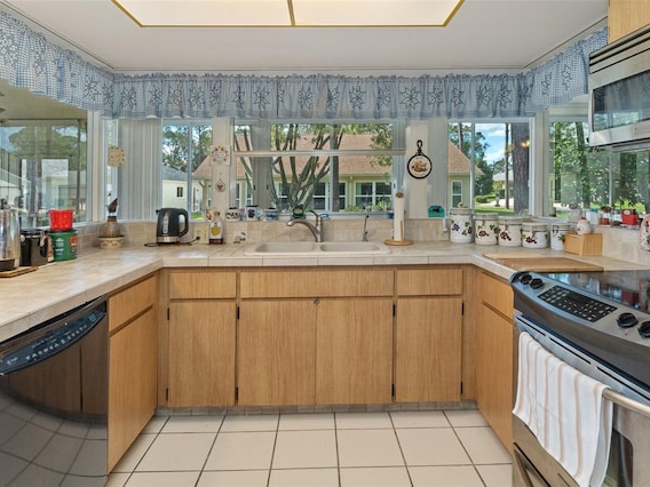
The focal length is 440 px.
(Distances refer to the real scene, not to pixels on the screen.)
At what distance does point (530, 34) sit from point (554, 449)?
6.72ft

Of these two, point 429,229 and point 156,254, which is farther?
point 429,229

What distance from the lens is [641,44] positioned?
147 cm

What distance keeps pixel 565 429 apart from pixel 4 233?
84.5 inches

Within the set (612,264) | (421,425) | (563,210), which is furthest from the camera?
(563,210)

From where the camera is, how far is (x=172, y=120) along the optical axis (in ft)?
10.5

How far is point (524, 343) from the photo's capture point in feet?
5.16

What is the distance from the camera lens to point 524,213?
10.4 ft

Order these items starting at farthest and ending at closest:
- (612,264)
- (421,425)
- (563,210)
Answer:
1. (563,210)
2. (421,425)
3. (612,264)

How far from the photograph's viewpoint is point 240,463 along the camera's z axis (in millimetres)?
2029

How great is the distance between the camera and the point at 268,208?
3.22 meters

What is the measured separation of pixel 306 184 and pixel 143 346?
1.60 meters

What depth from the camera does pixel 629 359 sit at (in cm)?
107

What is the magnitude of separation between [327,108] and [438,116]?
74cm

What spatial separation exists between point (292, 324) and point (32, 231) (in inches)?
52.4

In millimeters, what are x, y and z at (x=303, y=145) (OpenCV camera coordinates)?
(-153, -714, 3229)

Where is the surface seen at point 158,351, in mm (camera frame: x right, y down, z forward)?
(-890, 579, 2389)

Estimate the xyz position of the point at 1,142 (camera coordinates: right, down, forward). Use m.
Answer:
(-1.60, -0.50, 2.22)

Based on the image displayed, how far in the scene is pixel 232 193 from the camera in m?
3.16

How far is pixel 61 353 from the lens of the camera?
1.44 m

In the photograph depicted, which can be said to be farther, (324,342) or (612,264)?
(324,342)

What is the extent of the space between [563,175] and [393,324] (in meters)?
1.54

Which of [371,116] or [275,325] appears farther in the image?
[371,116]
